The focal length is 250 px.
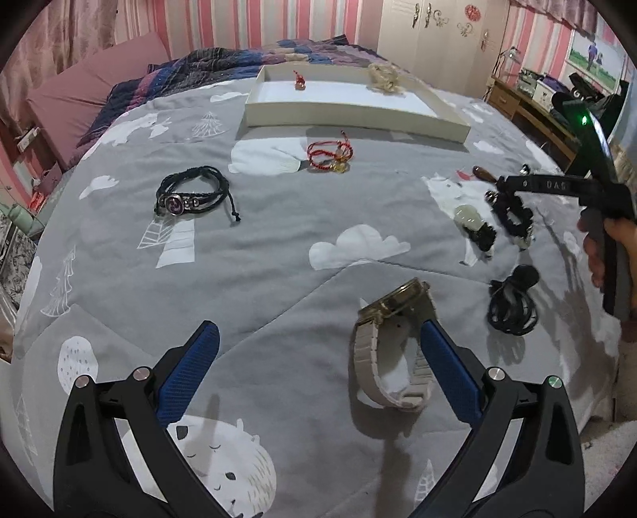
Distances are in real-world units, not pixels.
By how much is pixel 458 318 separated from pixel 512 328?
1.96 inches

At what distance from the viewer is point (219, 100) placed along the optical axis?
1.125 ft

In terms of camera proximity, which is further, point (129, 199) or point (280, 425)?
point (129, 199)

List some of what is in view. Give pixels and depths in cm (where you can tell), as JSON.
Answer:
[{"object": "pale band", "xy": [390, 347]}, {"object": "black leather bracelet", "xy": [191, 195]}, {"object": "pale jade pendant", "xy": [470, 215], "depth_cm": 20.9}, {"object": "red cord bracelet", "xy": [331, 155]}]

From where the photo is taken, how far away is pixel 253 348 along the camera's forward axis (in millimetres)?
141

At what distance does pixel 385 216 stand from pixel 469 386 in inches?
6.46

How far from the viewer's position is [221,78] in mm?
1054

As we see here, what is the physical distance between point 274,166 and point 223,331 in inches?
6.64

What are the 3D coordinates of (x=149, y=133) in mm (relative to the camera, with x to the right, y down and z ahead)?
(-268, -192, 287)

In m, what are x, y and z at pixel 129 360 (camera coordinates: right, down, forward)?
(-0.132, 0.074, 0.122)

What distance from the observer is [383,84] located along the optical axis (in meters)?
0.394

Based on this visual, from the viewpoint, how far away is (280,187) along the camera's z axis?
22.0 centimetres

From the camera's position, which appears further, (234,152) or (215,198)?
(234,152)

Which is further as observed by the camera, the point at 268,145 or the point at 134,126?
the point at 134,126

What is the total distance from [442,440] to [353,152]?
0.270 m

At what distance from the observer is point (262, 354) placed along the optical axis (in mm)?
140

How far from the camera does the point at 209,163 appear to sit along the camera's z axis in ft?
0.782

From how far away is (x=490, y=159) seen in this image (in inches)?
11.97
